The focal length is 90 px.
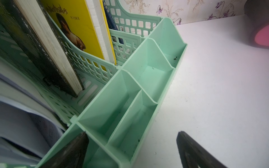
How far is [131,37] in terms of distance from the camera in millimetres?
183

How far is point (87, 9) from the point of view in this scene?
14.5 centimetres

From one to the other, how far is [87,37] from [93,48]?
0.021m

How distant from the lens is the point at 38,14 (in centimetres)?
12.3

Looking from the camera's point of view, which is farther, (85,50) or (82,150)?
(85,50)

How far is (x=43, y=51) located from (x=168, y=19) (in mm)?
230

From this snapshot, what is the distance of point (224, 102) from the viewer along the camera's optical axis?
17.5cm

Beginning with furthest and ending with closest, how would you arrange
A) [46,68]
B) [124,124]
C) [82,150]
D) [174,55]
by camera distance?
[174,55] > [46,68] > [124,124] > [82,150]

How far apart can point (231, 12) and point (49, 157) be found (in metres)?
0.618

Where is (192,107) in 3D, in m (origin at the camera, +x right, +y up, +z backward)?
(0.111, -0.043, -0.177)

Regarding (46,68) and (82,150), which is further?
(46,68)

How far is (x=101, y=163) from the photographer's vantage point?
0.142 metres

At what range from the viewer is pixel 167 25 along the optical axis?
20.6 centimetres

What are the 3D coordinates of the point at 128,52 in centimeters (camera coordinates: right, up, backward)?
(-1.3, 6.8, -22.7)

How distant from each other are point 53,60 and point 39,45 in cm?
2.7

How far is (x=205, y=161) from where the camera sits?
6.1 cm

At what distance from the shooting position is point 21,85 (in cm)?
9.0
